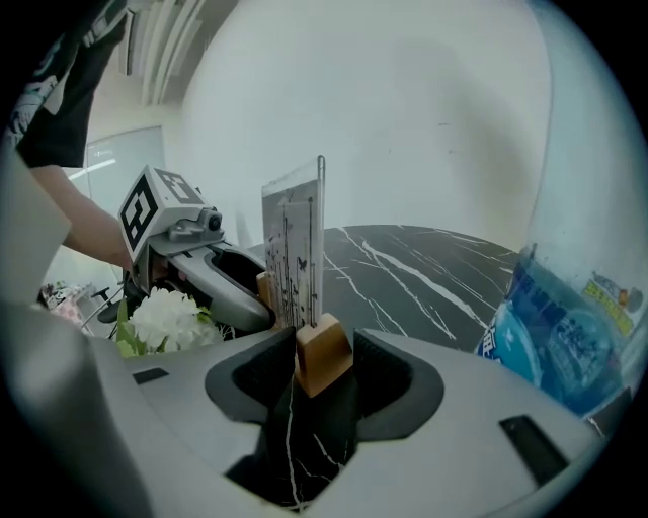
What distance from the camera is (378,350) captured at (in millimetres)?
74

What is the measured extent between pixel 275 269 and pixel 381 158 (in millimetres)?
465

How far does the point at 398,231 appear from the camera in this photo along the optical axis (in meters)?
0.40

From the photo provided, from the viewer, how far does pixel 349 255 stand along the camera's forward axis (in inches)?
11.93

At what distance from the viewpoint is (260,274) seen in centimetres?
15.0

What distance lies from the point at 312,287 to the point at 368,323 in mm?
86

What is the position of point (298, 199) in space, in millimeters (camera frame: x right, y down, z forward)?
(-16, -36, 92)

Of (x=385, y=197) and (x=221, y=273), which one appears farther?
(x=385, y=197)

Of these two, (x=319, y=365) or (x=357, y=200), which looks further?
(x=357, y=200)

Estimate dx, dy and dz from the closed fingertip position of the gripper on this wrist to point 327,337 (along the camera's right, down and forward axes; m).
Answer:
(0.009, 0.002, -0.009)

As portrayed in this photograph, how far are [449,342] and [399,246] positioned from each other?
0.757 ft

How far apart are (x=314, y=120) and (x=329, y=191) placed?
0.924 feet

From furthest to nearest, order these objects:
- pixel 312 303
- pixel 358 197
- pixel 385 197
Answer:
pixel 358 197, pixel 385 197, pixel 312 303

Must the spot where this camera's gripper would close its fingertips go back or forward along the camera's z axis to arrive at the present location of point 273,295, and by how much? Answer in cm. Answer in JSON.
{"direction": "forward", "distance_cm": 3.5}

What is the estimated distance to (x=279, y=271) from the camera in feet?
0.40

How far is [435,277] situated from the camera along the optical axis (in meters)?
0.19

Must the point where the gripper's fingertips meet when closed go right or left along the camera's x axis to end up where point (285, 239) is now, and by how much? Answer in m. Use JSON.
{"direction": "left", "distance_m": 0.022}

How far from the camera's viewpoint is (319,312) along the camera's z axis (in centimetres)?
9.7

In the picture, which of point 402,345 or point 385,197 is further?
point 385,197

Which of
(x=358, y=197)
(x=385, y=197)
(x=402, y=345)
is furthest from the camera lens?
(x=358, y=197)

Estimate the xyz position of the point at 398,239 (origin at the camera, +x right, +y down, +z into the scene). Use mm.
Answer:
(178, -42, 343)

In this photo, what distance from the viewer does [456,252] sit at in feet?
0.77

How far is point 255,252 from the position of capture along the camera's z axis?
433mm

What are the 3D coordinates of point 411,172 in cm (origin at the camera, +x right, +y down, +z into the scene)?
(24.9, -23.9, 36.7)

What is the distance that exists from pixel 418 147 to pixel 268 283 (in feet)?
1.60

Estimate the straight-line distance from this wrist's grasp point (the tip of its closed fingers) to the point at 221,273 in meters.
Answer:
0.09

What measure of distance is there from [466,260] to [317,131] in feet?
1.97
